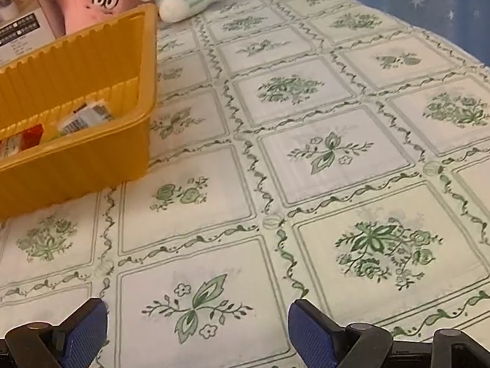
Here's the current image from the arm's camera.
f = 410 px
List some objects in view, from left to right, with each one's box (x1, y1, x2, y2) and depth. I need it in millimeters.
red snack package: [20, 124, 44, 151]; 342 mm
white small packet: [58, 101, 113, 136]; 332 mm

